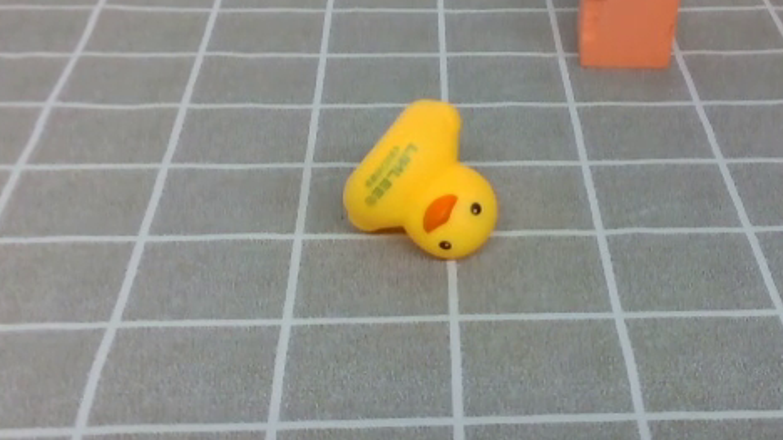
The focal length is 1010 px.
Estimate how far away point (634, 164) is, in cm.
36.1
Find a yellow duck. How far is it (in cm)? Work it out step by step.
Pixel: (410, 184)
Opposite edges: (377, 144), (489, 237)
Span in pixels = sqrt((489 - 377)**2 + (237 - 144)**2) = 146 px
Actual span ~ 4.5 cm
Distance from the camera = focal length * actual span / span in pixels = 1010 * 4.5 / 146 = 31.1 cm
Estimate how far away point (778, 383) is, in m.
0.28
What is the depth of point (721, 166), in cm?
36.1
